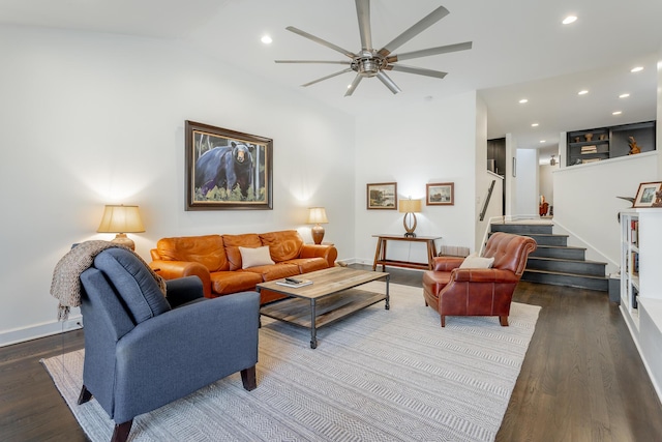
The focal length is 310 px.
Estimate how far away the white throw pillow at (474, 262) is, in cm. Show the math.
Edges: (463, 260), (494, 261)
Physical size ~ 33.2 cm
Size in pixels = sqrt((494 - 463)**2 + (261 - 260)**2) = 31 px
Distance = focal length * physical size / size in pixels = 310 * 33.2 / 31 = 332.0 cm
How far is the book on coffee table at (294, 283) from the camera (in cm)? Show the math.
Edges: (277, 280), (312, 284)
Physical size ~ 35.4 cm
Size in pixels = sqrt((312 - 277)**2 + (284 - 280)**2) = 35 px
Distance = focal length * physical size / size in pixels = 310 * 35.4 / 35 = 313.5 cm
